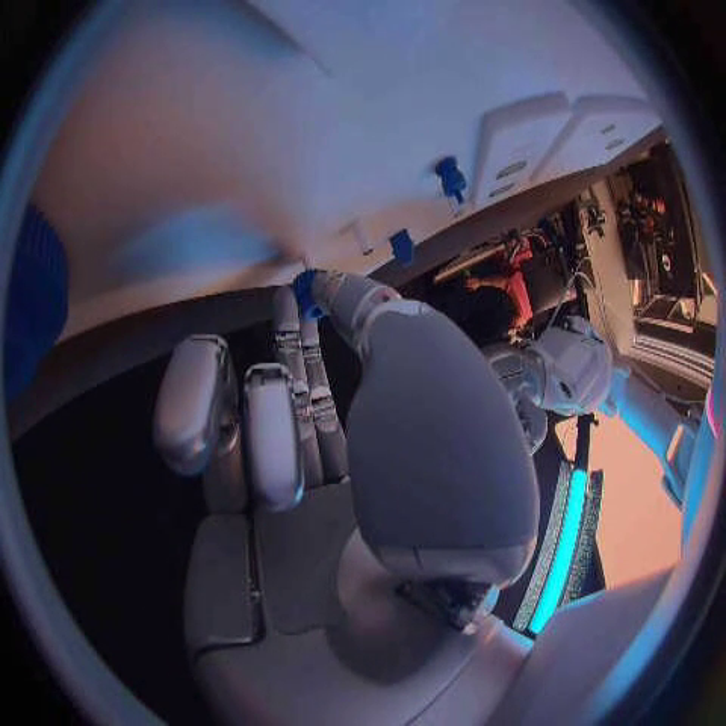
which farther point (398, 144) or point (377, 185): point (377, 185)
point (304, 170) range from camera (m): 0.063
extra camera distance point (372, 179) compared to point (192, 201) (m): 0.040
